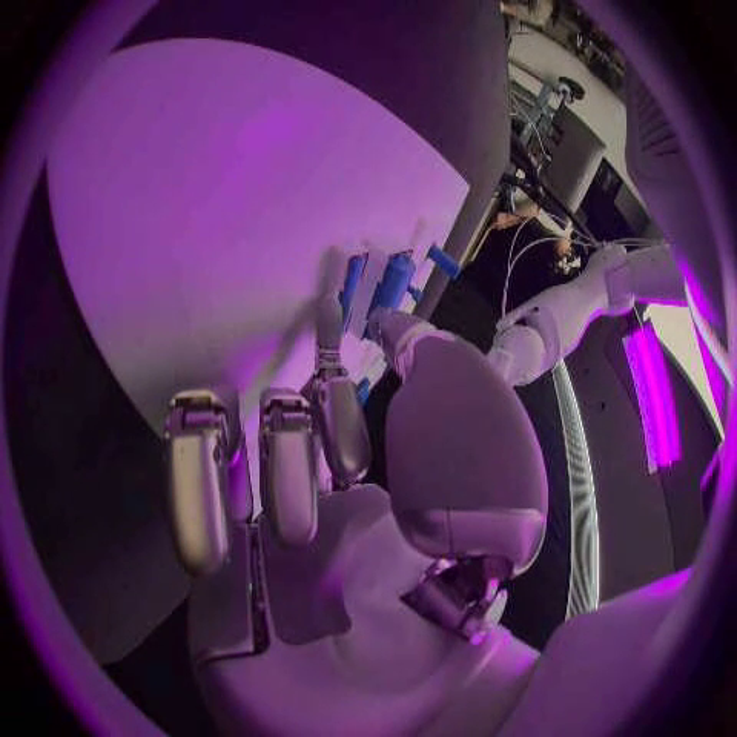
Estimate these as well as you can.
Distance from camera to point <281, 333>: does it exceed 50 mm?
yes

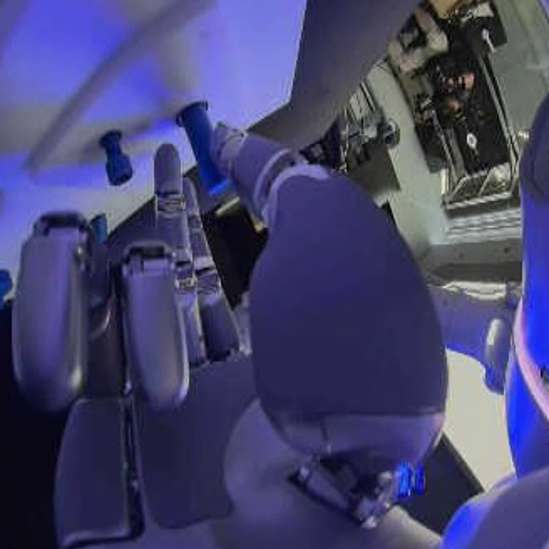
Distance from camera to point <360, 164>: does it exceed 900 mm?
yes

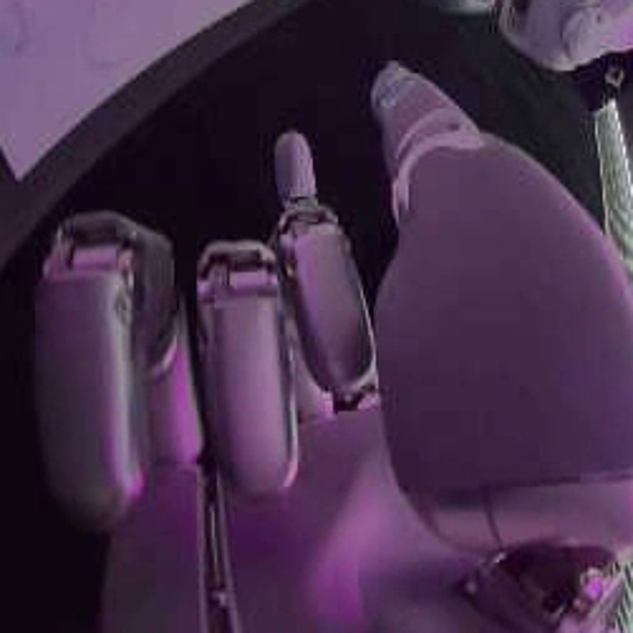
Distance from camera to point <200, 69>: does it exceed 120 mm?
yes

